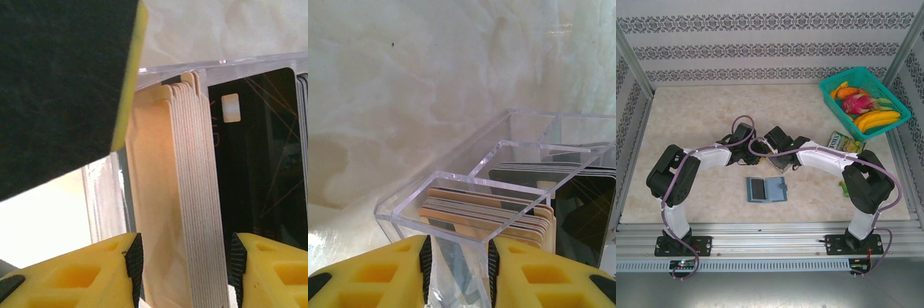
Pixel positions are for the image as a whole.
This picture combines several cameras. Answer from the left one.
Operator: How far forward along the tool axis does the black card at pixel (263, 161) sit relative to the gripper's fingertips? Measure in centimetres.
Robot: 1.3cm
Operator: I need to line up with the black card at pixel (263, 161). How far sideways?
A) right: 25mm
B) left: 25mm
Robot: A)
